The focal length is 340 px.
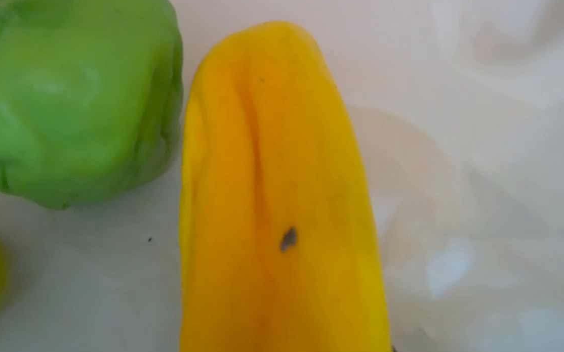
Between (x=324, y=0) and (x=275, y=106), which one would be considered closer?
(x=275, y=106)

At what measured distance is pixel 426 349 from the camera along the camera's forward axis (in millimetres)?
128

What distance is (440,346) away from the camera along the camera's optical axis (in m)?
0.13

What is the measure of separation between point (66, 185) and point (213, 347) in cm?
6.2

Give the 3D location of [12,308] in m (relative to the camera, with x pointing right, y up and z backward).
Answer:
(-0.090, -0.041, -0.120)

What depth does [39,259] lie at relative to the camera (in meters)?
0.13

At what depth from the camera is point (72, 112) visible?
8.2 cm

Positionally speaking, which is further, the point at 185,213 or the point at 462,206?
the point at 462,206

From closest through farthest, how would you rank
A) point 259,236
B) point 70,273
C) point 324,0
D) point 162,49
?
point 259,236 → point 162,49 → point 70,273 → point 324,0

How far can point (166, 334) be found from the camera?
0.401ft

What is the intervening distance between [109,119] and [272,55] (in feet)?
0.15

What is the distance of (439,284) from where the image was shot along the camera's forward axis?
0.449 feet

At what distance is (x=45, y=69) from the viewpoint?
0.08m

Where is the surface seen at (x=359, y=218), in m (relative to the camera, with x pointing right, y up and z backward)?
(0.016, -0.008, -0.072)

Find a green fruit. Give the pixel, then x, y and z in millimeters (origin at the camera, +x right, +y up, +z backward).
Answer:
(32, 75), at (-58, 22, -77)

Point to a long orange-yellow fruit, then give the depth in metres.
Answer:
(279, 217), 0.072 metres

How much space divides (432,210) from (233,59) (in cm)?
10.7

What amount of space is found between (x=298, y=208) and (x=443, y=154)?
0.376 feet

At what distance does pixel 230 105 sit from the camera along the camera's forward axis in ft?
0.27
